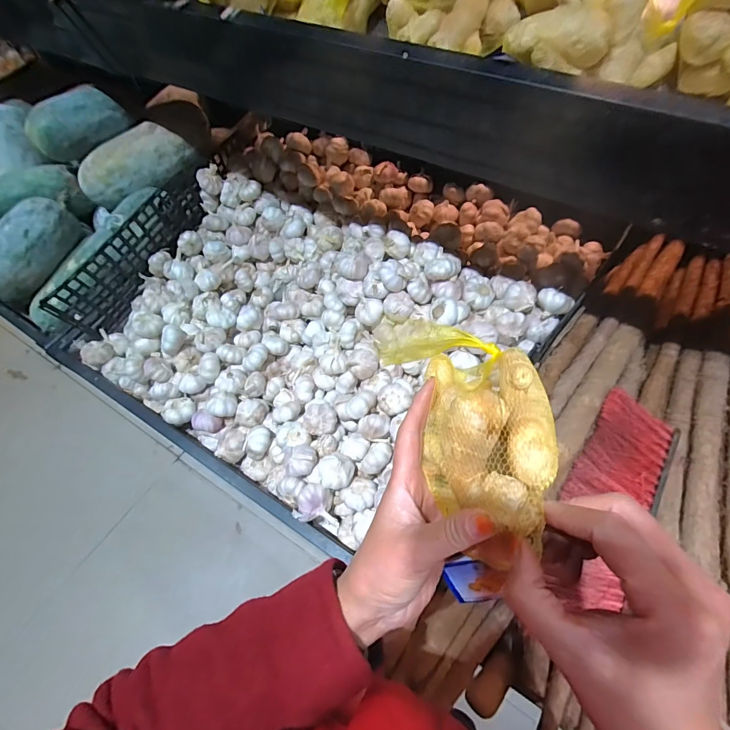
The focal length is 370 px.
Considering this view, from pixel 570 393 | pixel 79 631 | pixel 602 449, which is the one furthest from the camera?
pixel 79 631

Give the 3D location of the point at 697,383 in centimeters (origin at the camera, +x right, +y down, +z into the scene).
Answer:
(47.4, 2.7, 53.3)

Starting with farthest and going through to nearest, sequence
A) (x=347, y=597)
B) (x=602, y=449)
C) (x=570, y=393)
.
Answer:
1. (x=570, y=393)
2. (x=602, y=449)
3. (x=347, y=597)

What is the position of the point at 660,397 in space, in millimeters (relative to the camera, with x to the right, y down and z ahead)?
(430, 47, 545)

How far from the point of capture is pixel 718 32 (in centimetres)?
30.6

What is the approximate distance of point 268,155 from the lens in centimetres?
85.3

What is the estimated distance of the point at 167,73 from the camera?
63.7cm

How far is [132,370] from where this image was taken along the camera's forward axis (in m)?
0.712

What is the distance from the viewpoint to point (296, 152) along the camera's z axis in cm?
84.7

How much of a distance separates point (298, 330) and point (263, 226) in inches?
12.03

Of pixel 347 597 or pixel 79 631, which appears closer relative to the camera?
pixel 347 597

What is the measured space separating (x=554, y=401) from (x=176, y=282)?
75.3cm

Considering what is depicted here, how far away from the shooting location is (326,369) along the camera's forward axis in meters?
0.666

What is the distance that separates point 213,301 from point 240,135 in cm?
46.2

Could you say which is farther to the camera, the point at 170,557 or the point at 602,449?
the point at 170,557

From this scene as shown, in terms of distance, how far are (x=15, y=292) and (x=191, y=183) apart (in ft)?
1.451

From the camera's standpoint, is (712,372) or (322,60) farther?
(712,372)

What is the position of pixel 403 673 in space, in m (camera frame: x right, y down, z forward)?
(0.043, 0.343, 0.416)

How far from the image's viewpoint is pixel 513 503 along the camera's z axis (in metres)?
0.200

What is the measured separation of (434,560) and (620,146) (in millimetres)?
372

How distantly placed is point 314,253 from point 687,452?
708 mm

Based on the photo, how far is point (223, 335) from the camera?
2.404ft

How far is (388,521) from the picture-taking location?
0.243 metres
